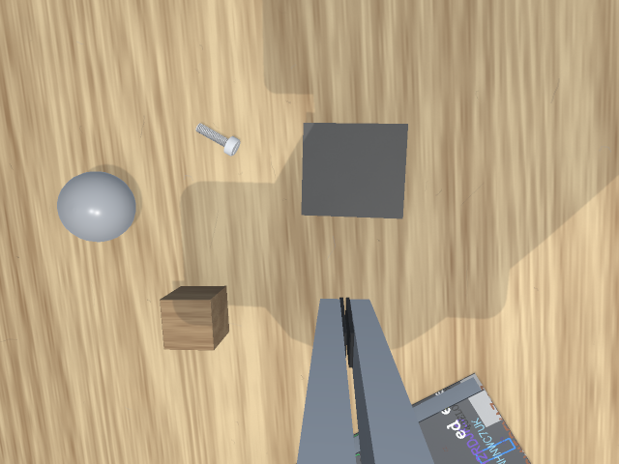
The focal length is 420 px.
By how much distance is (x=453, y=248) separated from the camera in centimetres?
25.6

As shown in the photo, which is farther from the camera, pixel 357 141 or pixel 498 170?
pixel 498 170

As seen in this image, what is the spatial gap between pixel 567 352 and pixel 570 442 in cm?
5.9

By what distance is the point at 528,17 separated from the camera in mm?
234

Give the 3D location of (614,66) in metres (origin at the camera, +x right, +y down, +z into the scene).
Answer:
(0.168, -0.091, 0.232)

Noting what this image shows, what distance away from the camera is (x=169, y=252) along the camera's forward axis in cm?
27.8

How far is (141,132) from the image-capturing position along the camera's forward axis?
0.883 feet

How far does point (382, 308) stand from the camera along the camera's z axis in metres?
0.266

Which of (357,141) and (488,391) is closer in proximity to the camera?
(357,141)

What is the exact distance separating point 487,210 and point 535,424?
0.458 ft

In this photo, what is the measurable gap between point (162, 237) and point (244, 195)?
2.46 inches

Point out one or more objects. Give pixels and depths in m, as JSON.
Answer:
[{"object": "ball", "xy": [96, 206], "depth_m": 0.237}, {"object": "cube", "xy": [194, 317], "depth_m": 0.248}, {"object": "bolt", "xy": [220, 139], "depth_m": 0.255}, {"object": "block", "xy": [354, 169], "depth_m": 0.204}]

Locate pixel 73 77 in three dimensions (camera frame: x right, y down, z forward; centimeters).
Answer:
(-15.1, -9.9, 26.9)

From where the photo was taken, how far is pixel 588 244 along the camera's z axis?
9.70 inches

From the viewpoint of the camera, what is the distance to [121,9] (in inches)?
10.23

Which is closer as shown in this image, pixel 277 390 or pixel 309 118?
pixel 309 118

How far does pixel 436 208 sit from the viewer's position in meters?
0.254

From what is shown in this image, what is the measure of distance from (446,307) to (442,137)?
0.104 m
